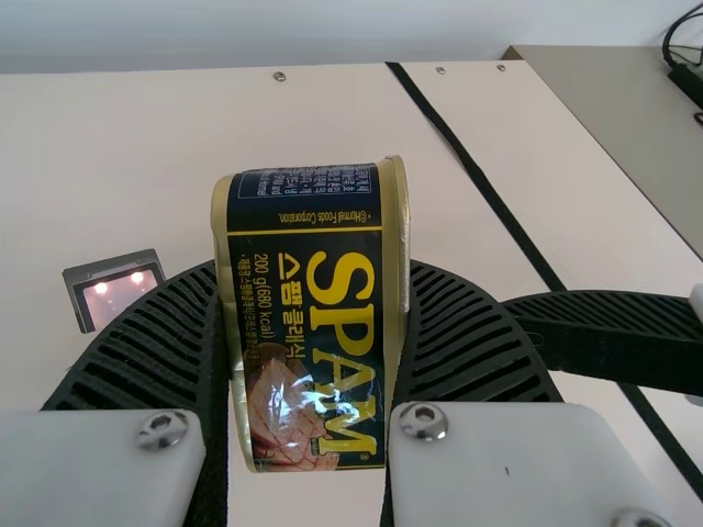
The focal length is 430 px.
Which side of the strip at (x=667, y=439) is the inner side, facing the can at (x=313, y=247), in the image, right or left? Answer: Left.
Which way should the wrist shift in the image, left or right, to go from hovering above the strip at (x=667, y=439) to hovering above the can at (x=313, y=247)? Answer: Left.
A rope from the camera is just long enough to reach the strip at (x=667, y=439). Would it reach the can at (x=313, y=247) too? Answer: Yes.
